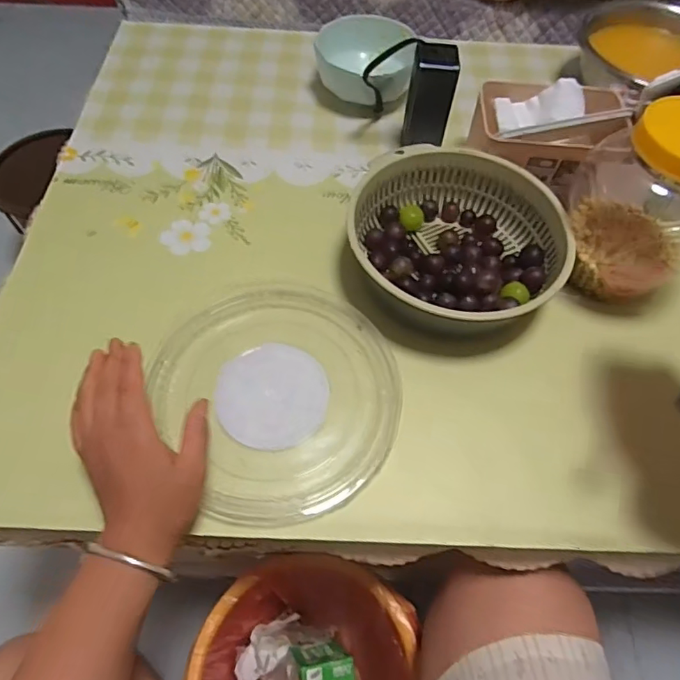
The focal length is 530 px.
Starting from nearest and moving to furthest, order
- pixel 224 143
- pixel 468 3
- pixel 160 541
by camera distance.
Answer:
pixel 160 541, pixel 224 143, pixel 468 3

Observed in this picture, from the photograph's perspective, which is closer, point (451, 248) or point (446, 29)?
point (451, 248)

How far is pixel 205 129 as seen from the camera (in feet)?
2.325

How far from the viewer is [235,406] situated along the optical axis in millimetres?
497

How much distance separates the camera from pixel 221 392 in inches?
19.61

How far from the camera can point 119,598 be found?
37.2 cm

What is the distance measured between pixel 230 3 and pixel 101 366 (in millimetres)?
1107

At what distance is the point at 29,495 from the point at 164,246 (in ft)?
0.936

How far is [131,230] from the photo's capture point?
0.603 meters

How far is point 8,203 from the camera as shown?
996mm

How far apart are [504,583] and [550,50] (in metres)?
0.772

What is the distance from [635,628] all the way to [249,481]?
773 millimetres

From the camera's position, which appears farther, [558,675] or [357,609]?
[357,609]

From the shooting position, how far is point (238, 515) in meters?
0.449

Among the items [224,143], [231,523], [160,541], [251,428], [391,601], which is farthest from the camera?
[224,143]

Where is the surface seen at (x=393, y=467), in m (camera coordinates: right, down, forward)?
(0.048, 0.113, 0.475)

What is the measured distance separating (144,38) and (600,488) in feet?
2.875

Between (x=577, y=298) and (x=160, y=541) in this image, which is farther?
(x=577, y=298)

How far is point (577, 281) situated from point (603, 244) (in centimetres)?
6.9

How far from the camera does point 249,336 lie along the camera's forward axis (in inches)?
21.49

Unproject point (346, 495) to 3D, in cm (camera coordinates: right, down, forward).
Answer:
(0.6, 13.4, 46.6)

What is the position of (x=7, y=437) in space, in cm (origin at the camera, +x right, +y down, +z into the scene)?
(-31.3, 9.1, 50.1)

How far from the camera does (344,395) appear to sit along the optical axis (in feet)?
1.690
